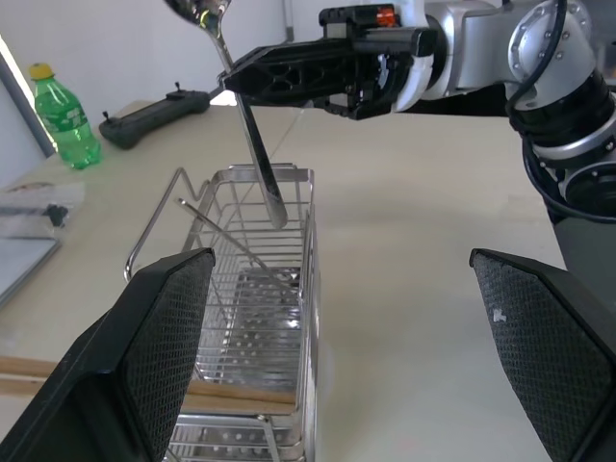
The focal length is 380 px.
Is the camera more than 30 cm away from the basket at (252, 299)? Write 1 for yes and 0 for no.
1
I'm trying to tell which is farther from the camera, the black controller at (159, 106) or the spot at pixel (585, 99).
The black controller at (159, 106)
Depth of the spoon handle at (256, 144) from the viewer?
~22.5 cm
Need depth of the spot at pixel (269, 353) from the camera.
~32.7 cm
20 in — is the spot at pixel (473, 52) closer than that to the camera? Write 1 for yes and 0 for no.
1
